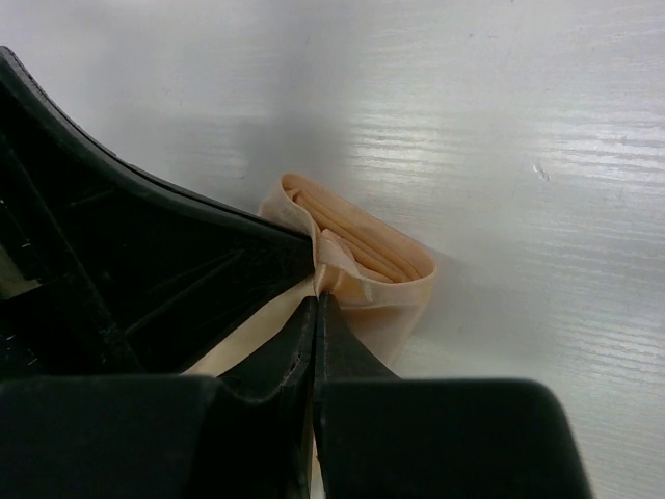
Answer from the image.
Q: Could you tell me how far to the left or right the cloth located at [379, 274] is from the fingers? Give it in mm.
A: 23 right
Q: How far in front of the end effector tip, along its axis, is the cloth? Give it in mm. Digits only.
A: 17
